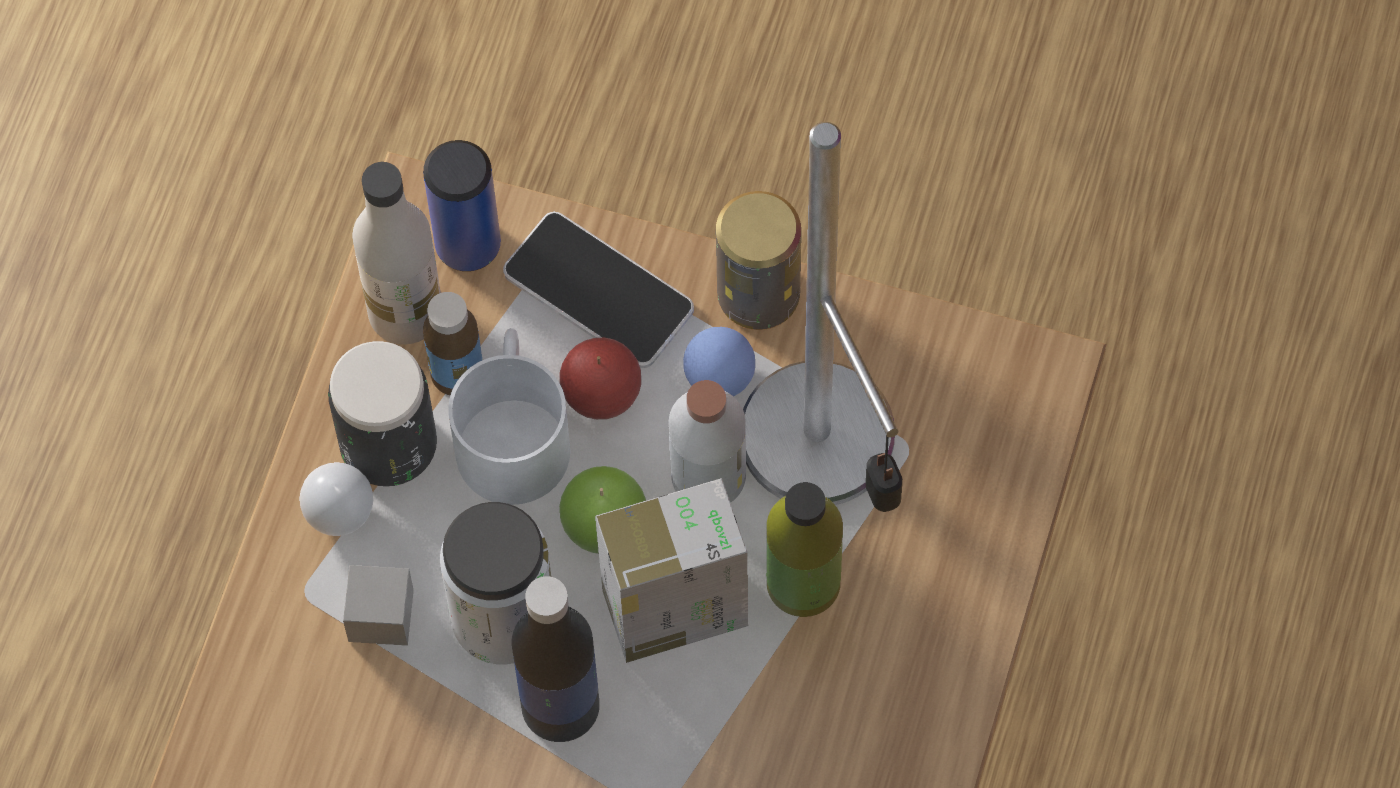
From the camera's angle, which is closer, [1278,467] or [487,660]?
[487,660]

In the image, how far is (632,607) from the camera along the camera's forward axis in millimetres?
3184

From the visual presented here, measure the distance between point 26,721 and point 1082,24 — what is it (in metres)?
1.227

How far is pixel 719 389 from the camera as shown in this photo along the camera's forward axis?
321.6 cm

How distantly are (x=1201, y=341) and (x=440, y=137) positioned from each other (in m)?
0.762

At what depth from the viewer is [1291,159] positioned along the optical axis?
414.7 cm

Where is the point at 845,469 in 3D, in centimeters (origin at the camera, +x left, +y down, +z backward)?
(-11.3, 5.9, -333.4)

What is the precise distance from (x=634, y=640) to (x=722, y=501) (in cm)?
14.7

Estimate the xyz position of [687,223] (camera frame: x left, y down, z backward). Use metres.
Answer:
(0.012, -0.164, -4.129)

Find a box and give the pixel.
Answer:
(673, 570)

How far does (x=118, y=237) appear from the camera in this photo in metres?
4.131

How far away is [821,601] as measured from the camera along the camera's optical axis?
327.8 centimetres

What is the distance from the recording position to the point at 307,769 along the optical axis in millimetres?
3256

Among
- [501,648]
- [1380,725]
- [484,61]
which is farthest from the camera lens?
[484,61]

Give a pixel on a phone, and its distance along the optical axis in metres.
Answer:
[598, 288], 3.406 metres

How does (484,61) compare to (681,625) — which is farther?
(484,61)

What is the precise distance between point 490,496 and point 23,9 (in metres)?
1.130

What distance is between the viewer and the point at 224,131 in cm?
417.6

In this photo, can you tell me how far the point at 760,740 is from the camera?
3.260 meters
